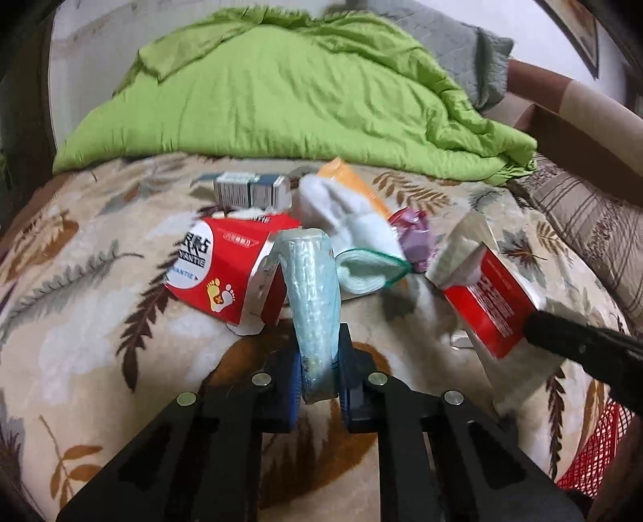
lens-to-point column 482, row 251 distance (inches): 4.7
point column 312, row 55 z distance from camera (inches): 17.1
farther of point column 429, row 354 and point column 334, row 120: point column 334, row 120
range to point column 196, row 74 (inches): 13.3
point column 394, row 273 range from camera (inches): 6.9
